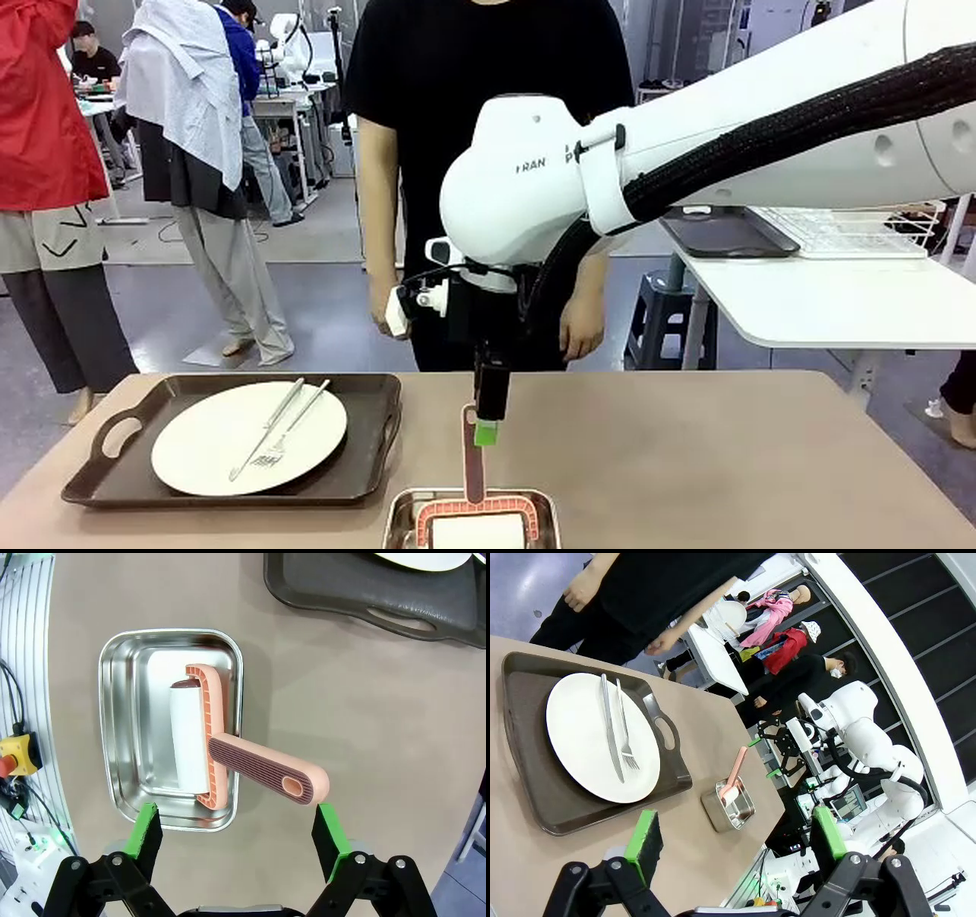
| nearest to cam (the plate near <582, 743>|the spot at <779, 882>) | The plate near <582, 743>. |
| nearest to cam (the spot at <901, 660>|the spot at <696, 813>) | The spot at <696, 813>. |
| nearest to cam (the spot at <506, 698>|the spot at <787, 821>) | The spot at <506, 698>. |
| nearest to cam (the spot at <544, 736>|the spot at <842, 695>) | The spot at <544, 736>. |
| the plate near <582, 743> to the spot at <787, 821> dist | 78.1 inches. |
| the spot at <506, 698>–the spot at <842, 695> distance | 26.5 inches. |
